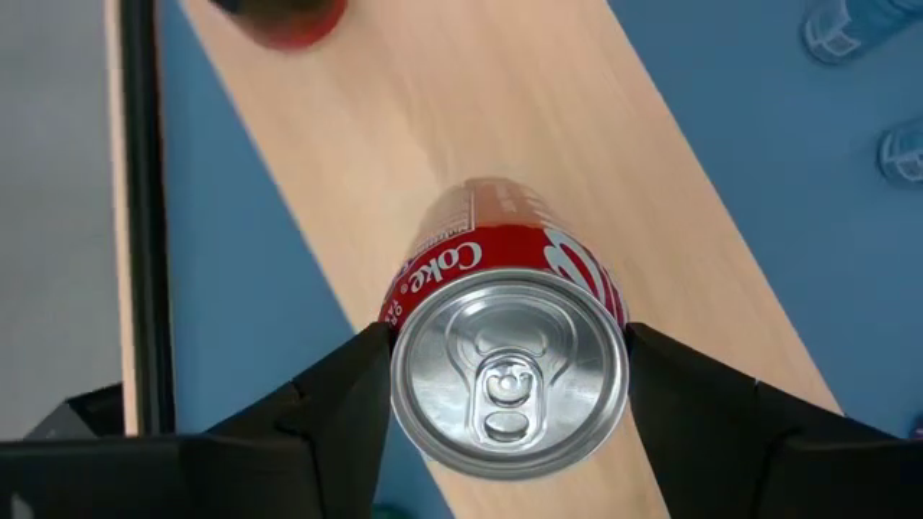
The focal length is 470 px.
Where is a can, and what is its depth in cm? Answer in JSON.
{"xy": [505, 310], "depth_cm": 9.8}
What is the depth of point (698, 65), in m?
0.388
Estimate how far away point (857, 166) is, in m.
0.385
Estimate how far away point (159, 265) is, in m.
0.402
